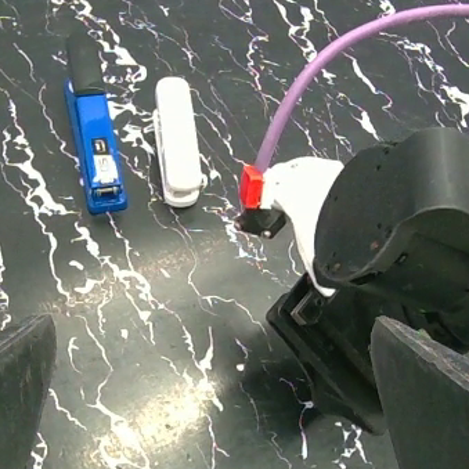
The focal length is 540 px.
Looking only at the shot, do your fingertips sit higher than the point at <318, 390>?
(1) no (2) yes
(2)

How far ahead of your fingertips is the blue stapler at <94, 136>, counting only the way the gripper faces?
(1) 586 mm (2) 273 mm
(2)

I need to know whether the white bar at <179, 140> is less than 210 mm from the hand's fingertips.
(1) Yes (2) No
(2)

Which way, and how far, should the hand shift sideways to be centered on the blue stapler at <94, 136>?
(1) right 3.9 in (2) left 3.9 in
(2)

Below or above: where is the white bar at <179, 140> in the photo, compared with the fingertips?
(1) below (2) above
(2)

